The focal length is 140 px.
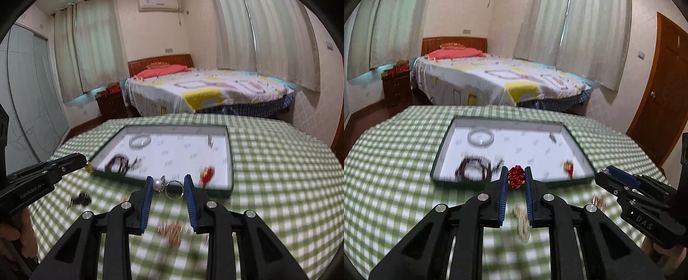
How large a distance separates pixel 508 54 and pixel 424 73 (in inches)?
59.83

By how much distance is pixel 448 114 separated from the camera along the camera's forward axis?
0.404m

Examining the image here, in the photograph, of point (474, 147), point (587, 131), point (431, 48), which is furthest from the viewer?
point (431, 48)

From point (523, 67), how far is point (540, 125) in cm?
104.8

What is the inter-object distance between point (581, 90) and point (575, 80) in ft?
0.530

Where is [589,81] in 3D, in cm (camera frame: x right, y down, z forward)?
(93.9, -73.5, 147.7)

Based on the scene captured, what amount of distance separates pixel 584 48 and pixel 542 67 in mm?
617

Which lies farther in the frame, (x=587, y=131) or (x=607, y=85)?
(x=607, y=85)

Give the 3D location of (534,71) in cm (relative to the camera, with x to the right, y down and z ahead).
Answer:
(16.7, -63.0, 114.6)

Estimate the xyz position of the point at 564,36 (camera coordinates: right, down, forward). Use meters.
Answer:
(0.654, -1.374, 1.382)

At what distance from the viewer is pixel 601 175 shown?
14.5 cm

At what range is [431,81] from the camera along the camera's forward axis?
1.055m

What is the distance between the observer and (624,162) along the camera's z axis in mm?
363

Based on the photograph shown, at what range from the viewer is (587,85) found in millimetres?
1436

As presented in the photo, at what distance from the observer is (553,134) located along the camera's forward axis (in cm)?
41.4

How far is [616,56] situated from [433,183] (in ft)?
6.025

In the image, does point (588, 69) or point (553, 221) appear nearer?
point (553, 221)

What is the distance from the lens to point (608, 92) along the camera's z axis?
1355 millimetres

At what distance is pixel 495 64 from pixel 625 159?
46.82 inches

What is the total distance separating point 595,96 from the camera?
149.3 centimetres

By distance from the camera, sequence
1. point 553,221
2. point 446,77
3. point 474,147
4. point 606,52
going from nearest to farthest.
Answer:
point 553,221 → point 474,147 → point 446,77 → point 606,52

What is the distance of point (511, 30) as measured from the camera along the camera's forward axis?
186.1 cm

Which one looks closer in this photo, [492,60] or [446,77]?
[446,77]
